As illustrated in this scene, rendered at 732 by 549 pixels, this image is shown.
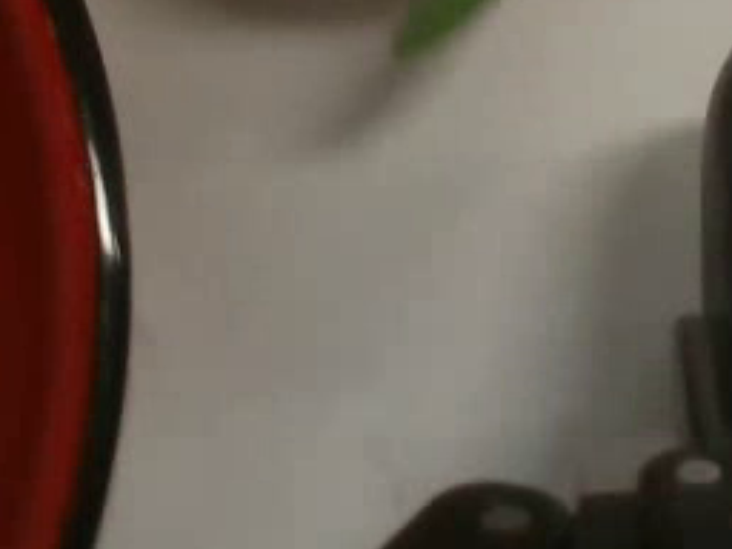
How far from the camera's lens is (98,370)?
25.5 cm

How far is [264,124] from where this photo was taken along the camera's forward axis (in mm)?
271

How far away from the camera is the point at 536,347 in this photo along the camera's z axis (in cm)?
26.7

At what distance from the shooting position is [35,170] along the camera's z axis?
25.4 centimetres

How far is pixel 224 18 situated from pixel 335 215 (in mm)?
36

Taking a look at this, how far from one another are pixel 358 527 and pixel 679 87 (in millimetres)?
84

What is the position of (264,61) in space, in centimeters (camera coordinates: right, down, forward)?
(-1.6, -3.3, 27.2)

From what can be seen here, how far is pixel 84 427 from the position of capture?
25.7 cm

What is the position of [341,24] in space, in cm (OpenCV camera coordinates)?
(-0.4, -3.9, 27.2)

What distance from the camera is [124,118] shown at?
0.897ft

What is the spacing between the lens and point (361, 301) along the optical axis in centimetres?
26.9

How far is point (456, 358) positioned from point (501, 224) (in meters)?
0.022

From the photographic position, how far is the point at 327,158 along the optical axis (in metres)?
0.270

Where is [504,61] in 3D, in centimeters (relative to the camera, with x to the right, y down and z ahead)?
(2.2, -3.3, 27.0)

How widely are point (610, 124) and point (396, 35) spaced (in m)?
0.037

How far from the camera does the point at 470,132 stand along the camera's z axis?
269 millimetres

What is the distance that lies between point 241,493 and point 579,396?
0.053 metres
